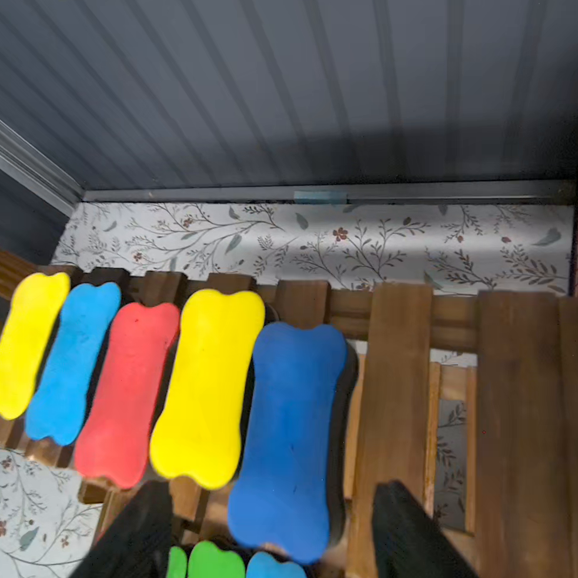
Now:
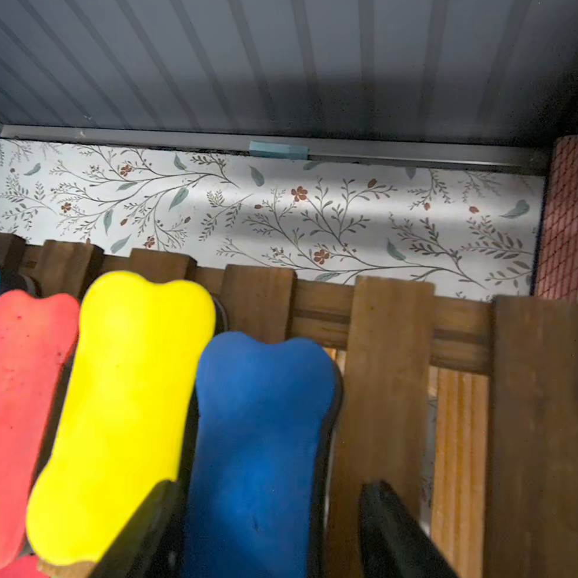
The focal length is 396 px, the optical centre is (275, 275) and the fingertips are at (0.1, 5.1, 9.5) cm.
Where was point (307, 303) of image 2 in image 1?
[339, 305]
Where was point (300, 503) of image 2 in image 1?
[322, 433]
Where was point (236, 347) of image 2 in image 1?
[279, 331]
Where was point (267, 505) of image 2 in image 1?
[300, 435]
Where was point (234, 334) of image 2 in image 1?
[278, 323]
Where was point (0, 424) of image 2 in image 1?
[126, 391]
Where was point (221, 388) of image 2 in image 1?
[269, 359]
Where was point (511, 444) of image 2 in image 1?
[492, 395]
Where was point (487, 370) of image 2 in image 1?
[475, 347]
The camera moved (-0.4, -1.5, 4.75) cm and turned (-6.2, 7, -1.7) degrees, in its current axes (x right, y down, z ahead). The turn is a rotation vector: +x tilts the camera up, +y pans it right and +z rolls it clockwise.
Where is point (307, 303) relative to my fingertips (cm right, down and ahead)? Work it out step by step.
Match in image 1: (339, 305)
Lens distortion: small
Corrected for the turn = (339, 305) rotated by (6.2, -7, 1.7) degrees = (290, 263)
Shift in y = 263 - 303 = -40 px
Pixels from centre = 263 - 275 = -12 px
Depth = (focal length × move down - pixels from centre × move ahead) / shift = (396 × (-1.5) - (-12) × 4.75) / (-40) = (-594 - (-57)) / (-40) = -537 / (-40) = 13.4 cm
Right of the camera = (x - centre x) × depth / focal length = (307 - 275) × 13.4 / 396 = 1.1 cm
Down from the camera = (y - centre y) × depth / focal length = (303 - 275) × 13.4 / 396 = 0.9 cm
From the fingertips = (right, down, depth) - fingertips = (1.1, 0.9, 13.4) - (0.1, 5.1, 9.5) = (1.0, -4.2, 3.9) cm
Between the fingers? no
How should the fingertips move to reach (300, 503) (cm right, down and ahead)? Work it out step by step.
Match in image 1: (322, 433)
Lens distortion: small
Corrected for the turn = (322, 433) rotated by (6.2, -7, 1.7) degrees = (269, 385)
Shift in y = 385 - 503 = -118 px
Pixels from centre = 385 - 275 = 110 px
Depth = (focal length × move down - pixels from centre × move ahead) / shift = (396 × (-1.5) - 110 × 4.75) / (-118) = (-594 - 522.5) / (-118) = -1116.5 / (-118) = 9.5 cm
Right of the camera ≈ 0.6 cm
Down from the camera ≈ 5.1 cm
From the fingertips = (right, down, depth) - fingertips = (0.6, 5.1, 9.5) - (0.1, 5.1, 9.5) = (0.5, 0.0, 0.0) cm
Between the fingers? yes
